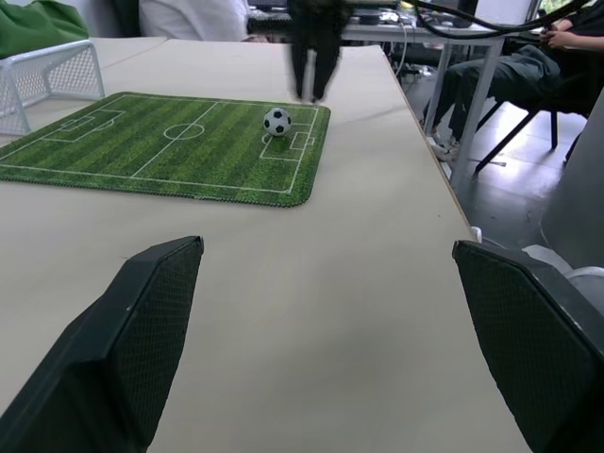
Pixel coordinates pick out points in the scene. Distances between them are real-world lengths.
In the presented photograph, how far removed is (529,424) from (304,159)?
0.781 ft

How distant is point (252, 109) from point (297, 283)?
259 mm

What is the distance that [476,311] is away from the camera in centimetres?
9.0

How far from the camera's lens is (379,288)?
17.6 cm

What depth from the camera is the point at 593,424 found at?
5.7 centimetres

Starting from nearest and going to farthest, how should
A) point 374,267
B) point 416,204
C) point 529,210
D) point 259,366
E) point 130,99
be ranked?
point 259,366 → point 374,267 → point 416,204 → point 130,99 → point 529,210

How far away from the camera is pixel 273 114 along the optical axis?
0.312 metres

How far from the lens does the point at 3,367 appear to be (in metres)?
0.136

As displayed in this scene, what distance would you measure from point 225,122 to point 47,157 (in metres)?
0.147

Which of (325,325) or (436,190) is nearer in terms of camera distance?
(325,325)

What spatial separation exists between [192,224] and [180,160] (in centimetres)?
8.3

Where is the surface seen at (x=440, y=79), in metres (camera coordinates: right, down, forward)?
(0.471, -0.506, 1.258)

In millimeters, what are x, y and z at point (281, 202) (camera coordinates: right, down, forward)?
(-13, -16, 236)

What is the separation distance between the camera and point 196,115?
362 mm

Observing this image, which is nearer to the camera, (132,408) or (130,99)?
(132,408)

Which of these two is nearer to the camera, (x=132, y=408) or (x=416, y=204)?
(x=132, y=408)

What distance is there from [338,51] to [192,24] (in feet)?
2.949

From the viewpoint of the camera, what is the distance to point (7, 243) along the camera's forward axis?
0.194 metres

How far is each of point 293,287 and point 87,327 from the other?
11.9 cm

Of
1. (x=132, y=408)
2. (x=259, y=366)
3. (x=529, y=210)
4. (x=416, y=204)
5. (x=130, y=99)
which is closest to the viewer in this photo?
(x=132, y=408)

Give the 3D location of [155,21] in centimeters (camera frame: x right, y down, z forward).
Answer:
(-41.7, -58.9, 104.5)

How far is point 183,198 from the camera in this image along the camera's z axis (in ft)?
0.774

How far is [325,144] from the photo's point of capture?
317mm
